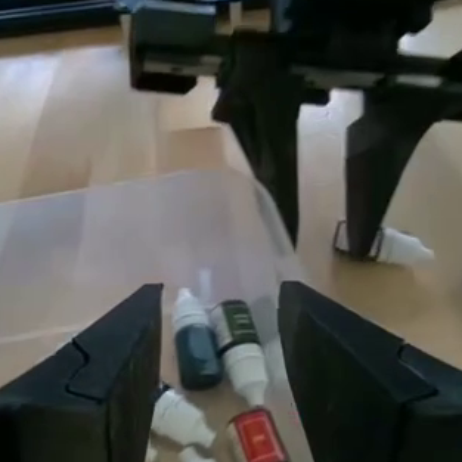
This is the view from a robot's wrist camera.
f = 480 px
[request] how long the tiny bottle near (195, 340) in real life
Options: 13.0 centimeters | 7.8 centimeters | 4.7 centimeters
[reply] 4.7 centimeters
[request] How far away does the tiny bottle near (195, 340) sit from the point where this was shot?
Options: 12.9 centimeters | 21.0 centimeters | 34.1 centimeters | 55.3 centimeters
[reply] 21.0 centimeters
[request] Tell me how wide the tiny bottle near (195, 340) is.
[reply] 1.8 centimeters
